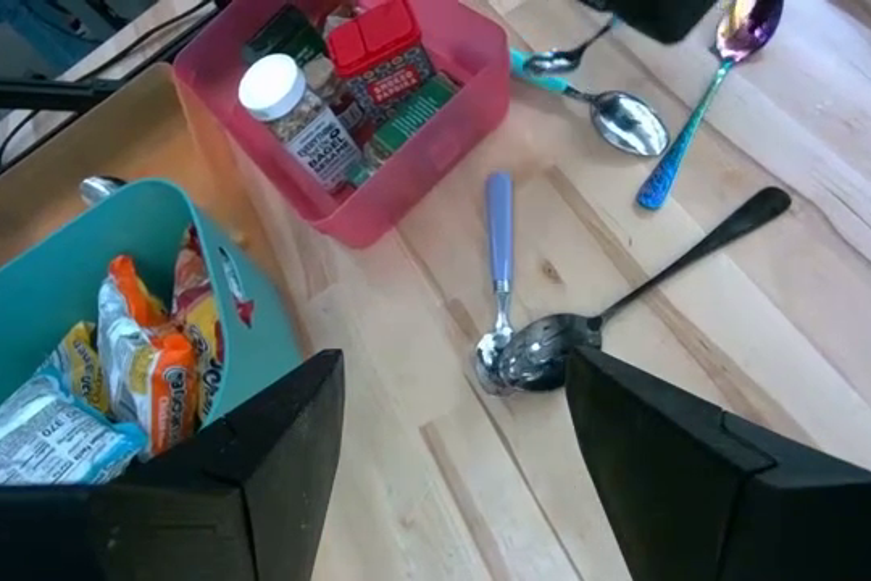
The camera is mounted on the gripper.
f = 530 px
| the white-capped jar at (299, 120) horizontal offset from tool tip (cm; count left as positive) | +9.0 |
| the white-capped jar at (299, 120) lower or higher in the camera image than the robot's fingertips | higher |
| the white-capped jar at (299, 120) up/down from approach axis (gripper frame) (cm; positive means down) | -3.7 |
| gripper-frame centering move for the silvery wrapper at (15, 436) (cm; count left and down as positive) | (+26.1, +14.5) |
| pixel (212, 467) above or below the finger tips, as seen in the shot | below |
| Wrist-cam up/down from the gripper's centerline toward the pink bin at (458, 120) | up |
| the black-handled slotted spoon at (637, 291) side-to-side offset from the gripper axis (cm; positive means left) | -12.7 |
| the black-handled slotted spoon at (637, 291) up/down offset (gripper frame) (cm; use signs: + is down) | +6.1 |
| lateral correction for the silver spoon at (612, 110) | right |
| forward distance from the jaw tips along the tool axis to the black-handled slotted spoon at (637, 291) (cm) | 21.1 |
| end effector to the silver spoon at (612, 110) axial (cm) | 29.5 |
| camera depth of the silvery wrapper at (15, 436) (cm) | 32.5 |
